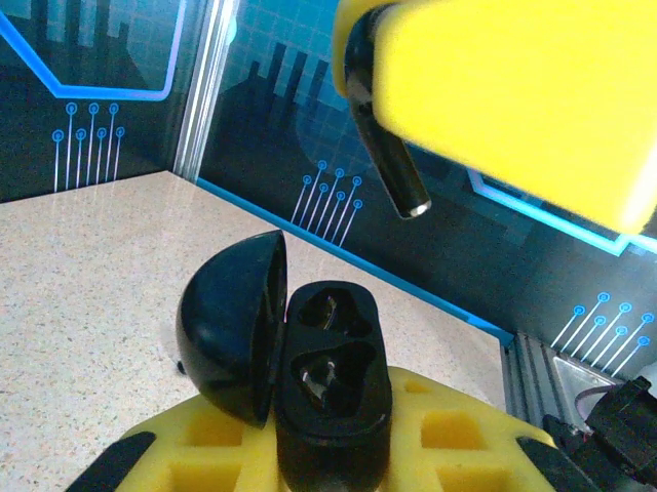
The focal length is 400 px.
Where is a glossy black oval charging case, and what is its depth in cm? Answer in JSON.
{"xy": [320, 359], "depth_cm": 7.6}
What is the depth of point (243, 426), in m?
0.065
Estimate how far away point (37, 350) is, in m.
0.355
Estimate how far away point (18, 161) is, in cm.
52.2
